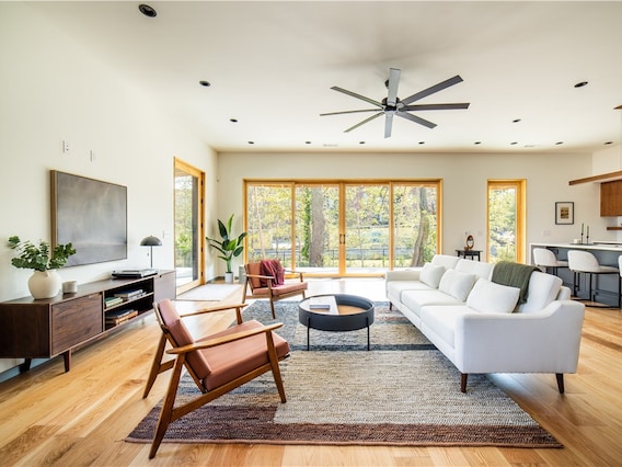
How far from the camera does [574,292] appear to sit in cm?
483

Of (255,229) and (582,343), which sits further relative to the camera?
(255,229)

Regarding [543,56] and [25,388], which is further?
[543,56]

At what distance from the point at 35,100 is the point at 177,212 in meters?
2.75

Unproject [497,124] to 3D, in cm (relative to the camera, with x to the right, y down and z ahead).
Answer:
(329, -191, 466)

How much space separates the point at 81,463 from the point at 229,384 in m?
0.78

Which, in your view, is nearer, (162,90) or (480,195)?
(162,90)

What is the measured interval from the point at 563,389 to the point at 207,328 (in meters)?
3.46

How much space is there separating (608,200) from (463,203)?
129 inches

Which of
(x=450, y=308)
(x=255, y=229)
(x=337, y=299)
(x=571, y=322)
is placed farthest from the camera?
(x=255, y=229)

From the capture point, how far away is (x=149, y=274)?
11.2 feet

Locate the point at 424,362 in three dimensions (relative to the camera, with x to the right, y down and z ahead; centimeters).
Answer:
(102, 115, 241)

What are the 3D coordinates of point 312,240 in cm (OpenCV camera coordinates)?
(6, 18, 669)

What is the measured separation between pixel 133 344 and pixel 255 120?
142 inches

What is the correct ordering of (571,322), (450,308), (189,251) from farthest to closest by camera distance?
(189,251) > (450,308) > (571,322)

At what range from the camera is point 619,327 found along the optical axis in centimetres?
324

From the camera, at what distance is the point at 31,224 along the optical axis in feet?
8.02

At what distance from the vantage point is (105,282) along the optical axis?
311 centimetres

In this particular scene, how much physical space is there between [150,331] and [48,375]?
3.40ft

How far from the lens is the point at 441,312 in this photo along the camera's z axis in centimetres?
246

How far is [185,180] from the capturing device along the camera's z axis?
17.7 feet

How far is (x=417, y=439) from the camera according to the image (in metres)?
1.56

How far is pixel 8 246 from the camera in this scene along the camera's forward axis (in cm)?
226
